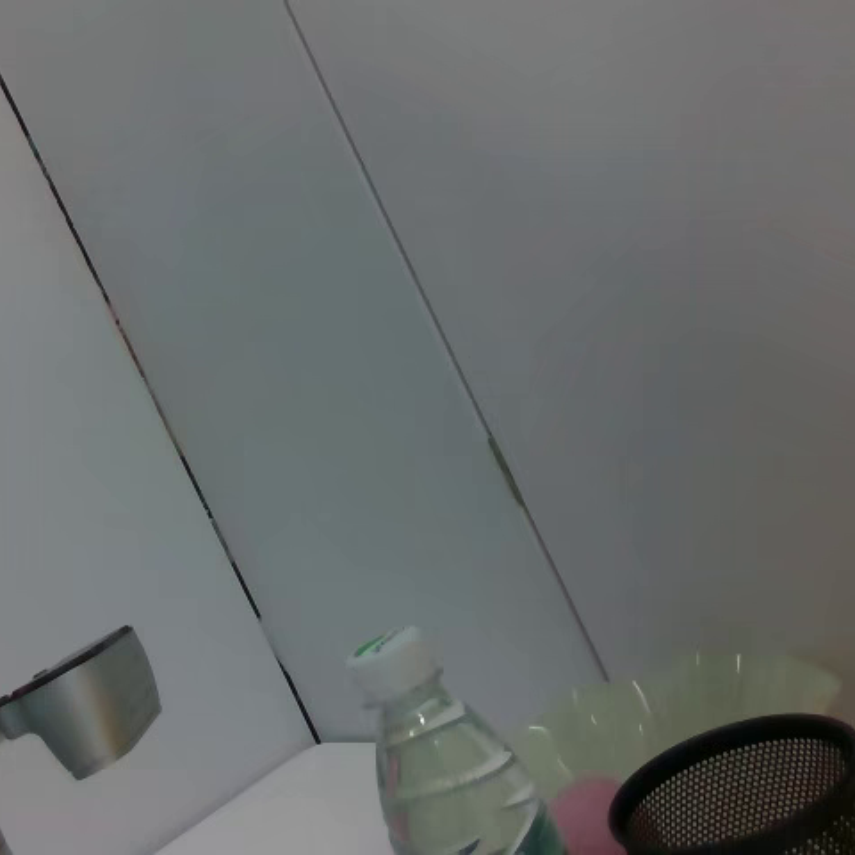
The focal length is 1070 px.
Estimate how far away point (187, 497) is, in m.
0.993
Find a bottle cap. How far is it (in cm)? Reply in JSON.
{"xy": [394, 663], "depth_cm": 39.6}
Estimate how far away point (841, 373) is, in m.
0.479
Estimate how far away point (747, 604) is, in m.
0.565
